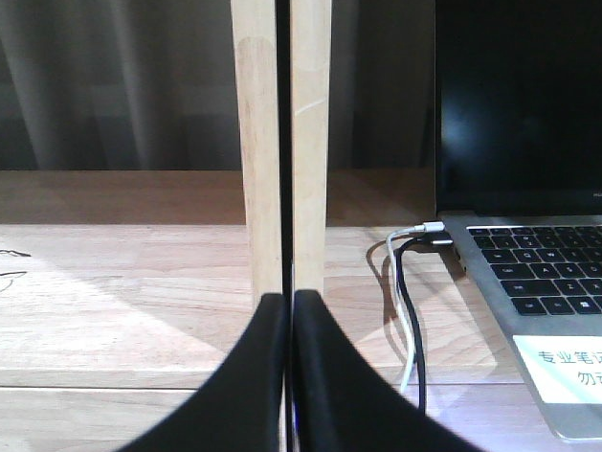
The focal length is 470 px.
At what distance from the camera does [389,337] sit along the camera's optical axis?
328 millimetres

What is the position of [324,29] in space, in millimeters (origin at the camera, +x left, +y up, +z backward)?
(-10, 83, -196)

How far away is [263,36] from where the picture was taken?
0.199 metres

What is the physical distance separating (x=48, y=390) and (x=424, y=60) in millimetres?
513

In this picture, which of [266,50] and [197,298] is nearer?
[266,50]

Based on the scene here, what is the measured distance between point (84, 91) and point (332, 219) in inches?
15.02

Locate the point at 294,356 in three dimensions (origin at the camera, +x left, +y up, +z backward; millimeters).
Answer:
(1, -27, -99)

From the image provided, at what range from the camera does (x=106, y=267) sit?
1.281 feet

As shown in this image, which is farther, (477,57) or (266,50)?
(477,57)

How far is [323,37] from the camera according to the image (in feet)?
0.661

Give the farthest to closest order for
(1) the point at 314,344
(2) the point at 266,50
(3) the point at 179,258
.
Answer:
(3) the point at 179,258, (2) the point at 266,50, (1) the point at 314,344

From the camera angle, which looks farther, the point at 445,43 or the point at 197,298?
the point at 445,43

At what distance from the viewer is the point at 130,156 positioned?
0.652m

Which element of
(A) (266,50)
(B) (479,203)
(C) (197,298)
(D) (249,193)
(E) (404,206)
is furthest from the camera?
(E) (404,206)

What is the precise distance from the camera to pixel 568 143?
440 millimetres

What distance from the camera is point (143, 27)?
56.4 cm

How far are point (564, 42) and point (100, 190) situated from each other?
0.479m

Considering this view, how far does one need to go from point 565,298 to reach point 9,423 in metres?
0.399

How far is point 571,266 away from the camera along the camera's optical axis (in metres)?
0.375

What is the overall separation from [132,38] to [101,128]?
13.3 cm

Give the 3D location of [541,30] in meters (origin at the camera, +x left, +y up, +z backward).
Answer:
(-0.214, 0.175, -0.423)

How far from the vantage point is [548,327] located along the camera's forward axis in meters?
0.319

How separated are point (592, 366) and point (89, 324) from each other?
327 mm
